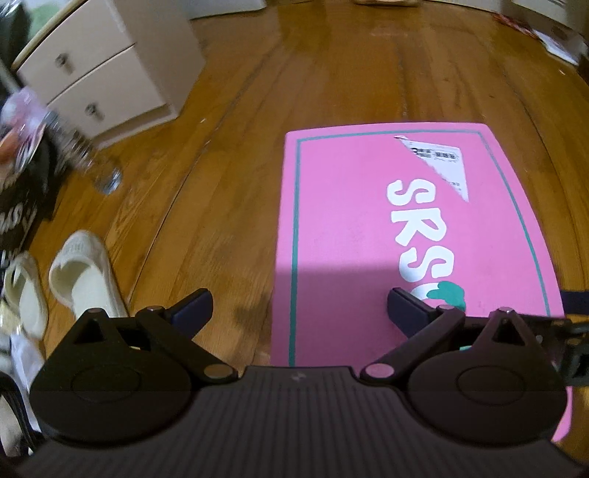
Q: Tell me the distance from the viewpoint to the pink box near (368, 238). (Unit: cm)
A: 18.0cm.
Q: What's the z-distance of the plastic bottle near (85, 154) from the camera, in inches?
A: 14.6in.
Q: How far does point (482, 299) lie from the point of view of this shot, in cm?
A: 14.2cm.
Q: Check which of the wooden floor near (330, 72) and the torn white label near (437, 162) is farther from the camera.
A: The wooden floor.
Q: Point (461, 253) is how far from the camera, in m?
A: 0.159m.
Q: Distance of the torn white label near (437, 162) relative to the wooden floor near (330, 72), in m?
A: 0.402m.
